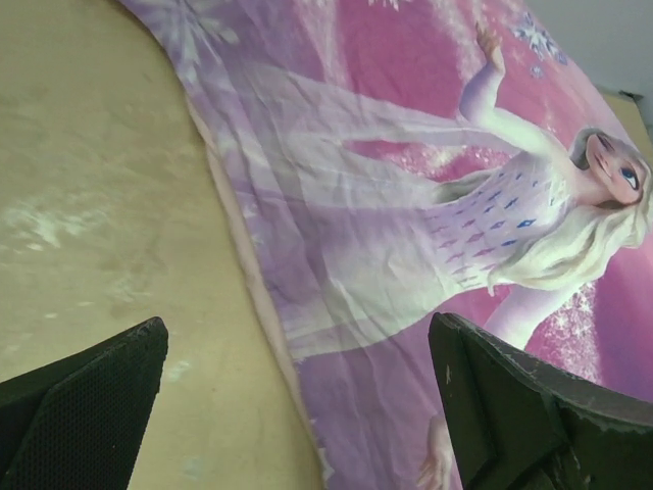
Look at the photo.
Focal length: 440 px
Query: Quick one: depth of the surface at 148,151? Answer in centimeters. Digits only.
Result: 38.1
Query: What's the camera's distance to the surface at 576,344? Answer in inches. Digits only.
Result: 10.1
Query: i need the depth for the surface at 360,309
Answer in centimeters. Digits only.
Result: 29.4
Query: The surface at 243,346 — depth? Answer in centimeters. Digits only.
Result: 35.5
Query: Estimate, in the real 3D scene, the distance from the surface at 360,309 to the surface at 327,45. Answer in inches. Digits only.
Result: 7.7
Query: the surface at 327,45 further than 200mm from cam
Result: Yes
